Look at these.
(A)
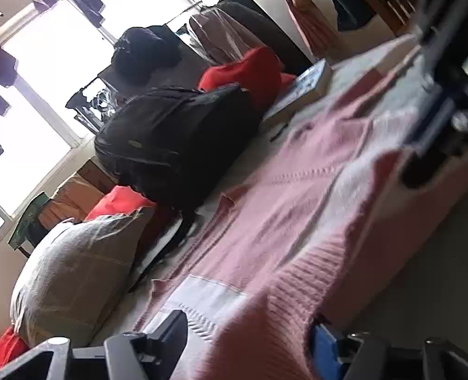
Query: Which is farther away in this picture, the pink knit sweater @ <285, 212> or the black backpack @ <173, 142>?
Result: black backpack
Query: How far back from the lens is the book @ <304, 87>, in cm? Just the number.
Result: 87.5
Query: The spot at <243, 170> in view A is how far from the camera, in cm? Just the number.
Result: 73.7
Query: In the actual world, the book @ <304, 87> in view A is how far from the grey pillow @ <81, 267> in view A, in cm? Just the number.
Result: 70.7
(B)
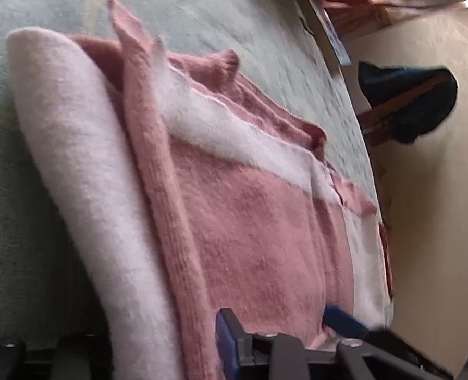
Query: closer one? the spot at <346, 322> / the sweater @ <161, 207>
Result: sweater @ <161, 207>
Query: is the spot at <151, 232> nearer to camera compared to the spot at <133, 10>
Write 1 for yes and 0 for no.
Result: 1
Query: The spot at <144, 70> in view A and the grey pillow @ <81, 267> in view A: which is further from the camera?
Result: spot at <144, 70> in view A
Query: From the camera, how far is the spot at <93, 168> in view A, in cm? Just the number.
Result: 194.0
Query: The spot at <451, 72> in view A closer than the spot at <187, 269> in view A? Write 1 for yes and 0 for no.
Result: 1
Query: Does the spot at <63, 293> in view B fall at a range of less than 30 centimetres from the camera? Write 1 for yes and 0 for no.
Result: 1
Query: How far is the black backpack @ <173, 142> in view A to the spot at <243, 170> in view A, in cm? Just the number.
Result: 16.3
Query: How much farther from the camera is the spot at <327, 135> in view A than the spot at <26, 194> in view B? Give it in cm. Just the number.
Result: 35.8
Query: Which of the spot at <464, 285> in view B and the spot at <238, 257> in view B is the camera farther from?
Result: spot at <464, 285> in view B
